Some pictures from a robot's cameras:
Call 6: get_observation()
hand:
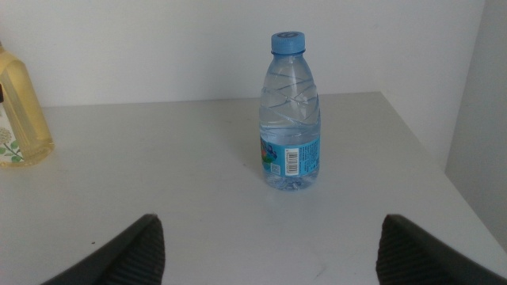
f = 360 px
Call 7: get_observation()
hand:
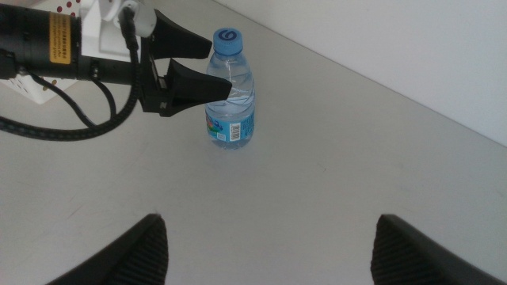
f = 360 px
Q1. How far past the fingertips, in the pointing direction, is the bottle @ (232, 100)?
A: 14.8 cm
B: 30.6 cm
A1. B

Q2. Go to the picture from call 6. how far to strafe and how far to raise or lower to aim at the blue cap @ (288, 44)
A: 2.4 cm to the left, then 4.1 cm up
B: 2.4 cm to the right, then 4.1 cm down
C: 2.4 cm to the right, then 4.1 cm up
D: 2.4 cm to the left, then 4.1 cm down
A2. C

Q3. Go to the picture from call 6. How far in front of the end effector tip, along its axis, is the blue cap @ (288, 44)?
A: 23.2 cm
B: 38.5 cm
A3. A

